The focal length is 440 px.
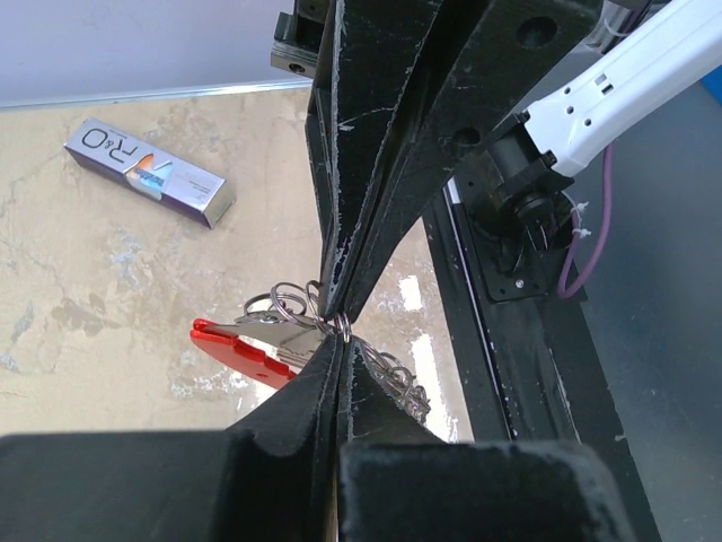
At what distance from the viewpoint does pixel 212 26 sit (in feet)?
1.803

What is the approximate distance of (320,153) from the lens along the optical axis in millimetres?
165

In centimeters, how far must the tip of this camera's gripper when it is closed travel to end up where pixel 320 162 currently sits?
7.0

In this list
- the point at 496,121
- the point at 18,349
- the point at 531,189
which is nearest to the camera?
the point at 496,121

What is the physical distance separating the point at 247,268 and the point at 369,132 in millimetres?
401

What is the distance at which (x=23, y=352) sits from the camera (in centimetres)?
44.3

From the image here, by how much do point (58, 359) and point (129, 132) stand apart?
11.32 inches

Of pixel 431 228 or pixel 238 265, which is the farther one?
pixel 431 228

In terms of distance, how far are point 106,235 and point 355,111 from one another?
48.5cm

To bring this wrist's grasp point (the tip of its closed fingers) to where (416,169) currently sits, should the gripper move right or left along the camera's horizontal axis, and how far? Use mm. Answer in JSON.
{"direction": "right", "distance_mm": 22}

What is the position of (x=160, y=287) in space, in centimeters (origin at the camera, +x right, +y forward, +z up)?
(-22.7, 47.8, -1.4)

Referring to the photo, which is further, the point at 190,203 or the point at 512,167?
the point at 190,203

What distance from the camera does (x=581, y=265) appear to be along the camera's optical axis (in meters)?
0.512

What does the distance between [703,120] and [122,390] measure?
0.807 meters

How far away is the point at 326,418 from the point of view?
9.7 centimetres

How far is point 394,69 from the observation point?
0.335 ft

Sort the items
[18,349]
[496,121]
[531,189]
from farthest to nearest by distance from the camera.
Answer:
[18,349] → [531,189] → [496,121]

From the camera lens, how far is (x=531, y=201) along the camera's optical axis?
405 mm

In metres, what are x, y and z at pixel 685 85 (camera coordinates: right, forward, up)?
(0.239, 0.328, 0.143)

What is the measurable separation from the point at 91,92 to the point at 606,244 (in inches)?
27.63

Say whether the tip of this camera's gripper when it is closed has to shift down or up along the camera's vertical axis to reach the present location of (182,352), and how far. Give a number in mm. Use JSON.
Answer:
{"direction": "down", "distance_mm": 56}

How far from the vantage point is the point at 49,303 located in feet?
1.520

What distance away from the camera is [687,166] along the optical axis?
577 mm

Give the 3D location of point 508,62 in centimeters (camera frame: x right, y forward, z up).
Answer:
(3.1, 9.6, 4.7)

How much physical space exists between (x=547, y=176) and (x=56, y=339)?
1.665 feet

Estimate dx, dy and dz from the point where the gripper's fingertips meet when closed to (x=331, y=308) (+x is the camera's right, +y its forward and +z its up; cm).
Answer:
(-0.5, 0.6, 1.2)

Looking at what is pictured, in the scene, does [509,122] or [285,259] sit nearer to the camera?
[509,122]
